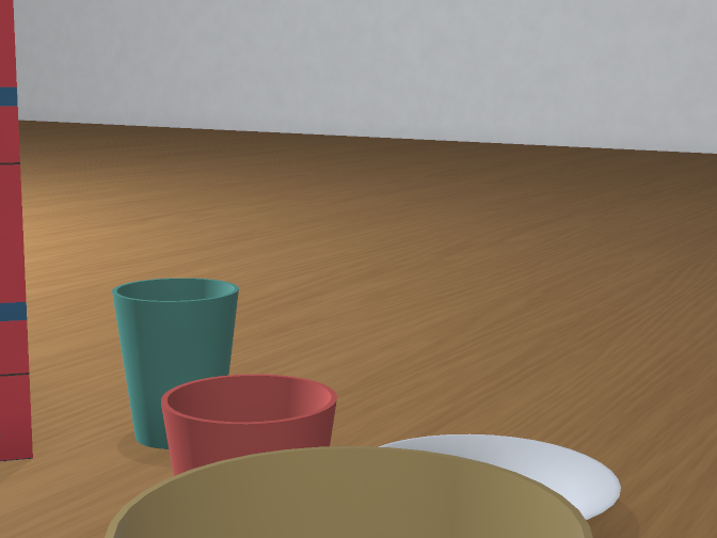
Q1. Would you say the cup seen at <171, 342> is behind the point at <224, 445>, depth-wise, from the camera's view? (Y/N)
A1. Y

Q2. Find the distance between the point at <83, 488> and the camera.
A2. 70.6cm

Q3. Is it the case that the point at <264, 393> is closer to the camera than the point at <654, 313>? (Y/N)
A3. Y

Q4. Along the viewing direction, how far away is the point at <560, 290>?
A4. 132.9cm

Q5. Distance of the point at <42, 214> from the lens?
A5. 195.3cm

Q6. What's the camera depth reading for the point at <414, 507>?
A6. 49.0cm

